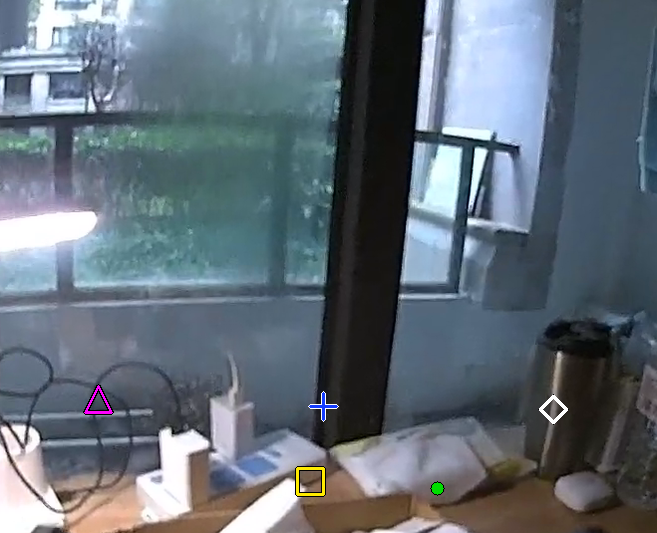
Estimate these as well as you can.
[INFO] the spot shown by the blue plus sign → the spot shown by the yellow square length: 173 mm
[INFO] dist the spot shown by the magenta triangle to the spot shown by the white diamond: 511 mm
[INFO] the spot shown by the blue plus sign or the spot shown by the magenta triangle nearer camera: the spot shown by the magenta triangle
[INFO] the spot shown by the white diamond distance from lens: 610 mm
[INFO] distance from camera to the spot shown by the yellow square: 592 mm
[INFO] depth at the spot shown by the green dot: 562 mm
